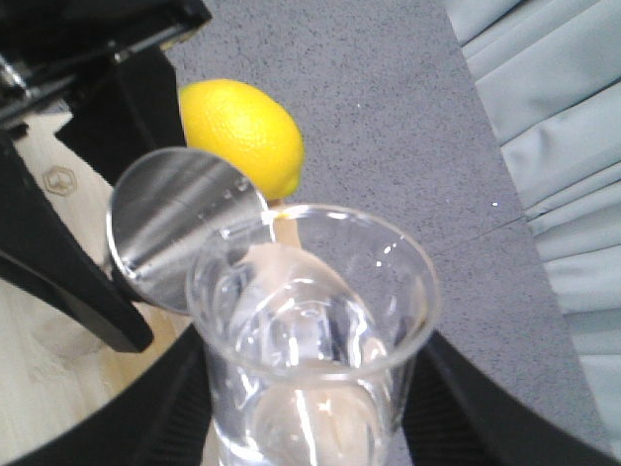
How far apart are the spot at pixel [102, 309] and the spot at pixel [28, 39] in real space, point to point, in cm? 7.0cm
So how far away from us is the spot at pixel [544, 149] in this picture, in cm? 51.7cm
How far from the spot at pixel [254, 432] is the spot at pixel [228, 325], in cm? 2.3cm
Tell me how far into the scene the spot at pixel [254, 432] sits, measured from the camera. I need it in cm. 10.5cm
How far into the scene is the spot at pixel [98, 302], counting from the camera, in cm? 12.4cm
Quick one: depth of the spot at pixel [161, 210], in cm? 12.8cm
